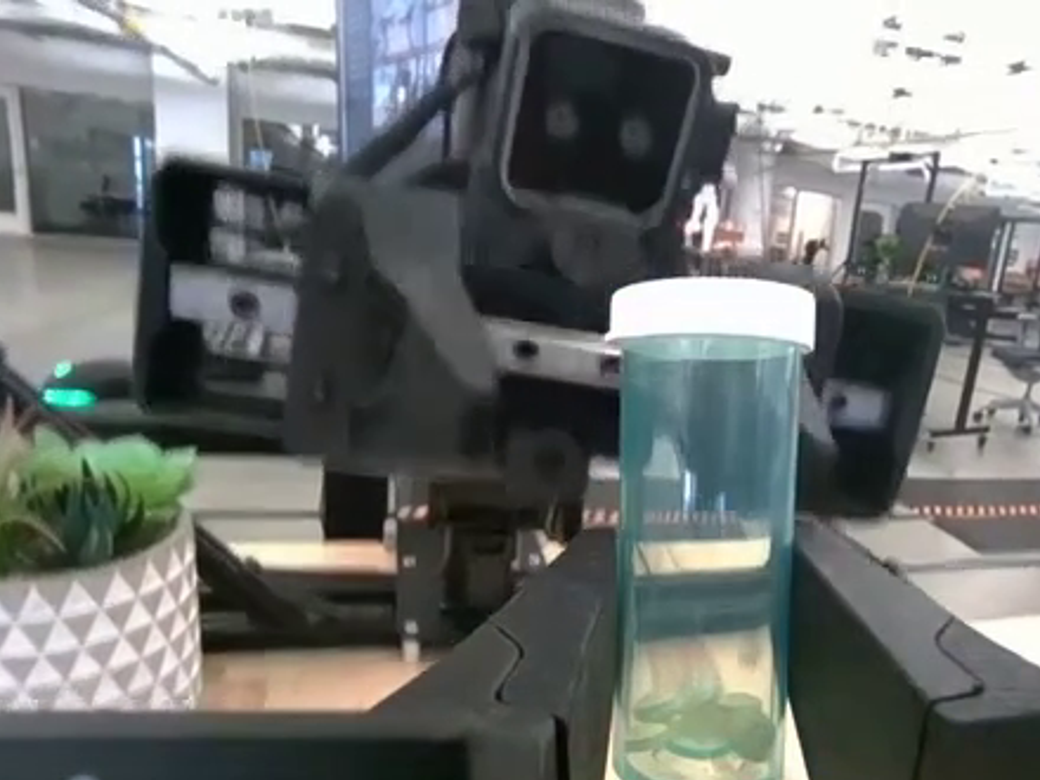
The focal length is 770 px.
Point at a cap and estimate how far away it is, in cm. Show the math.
Location: (755, 308)
Opposite edges: (609, 306), (815, 316)
Span in pixels = sqrt((815 - 609)**2 + (316 - 306)**2) = 206 px
True span ~ 2.7 cm
Distance = focal length * true span / span in pixels = 770 * 2.7 / 206 = 10.1 cm
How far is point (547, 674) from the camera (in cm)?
6.6
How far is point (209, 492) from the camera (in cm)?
281.3
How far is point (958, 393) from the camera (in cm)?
490.9
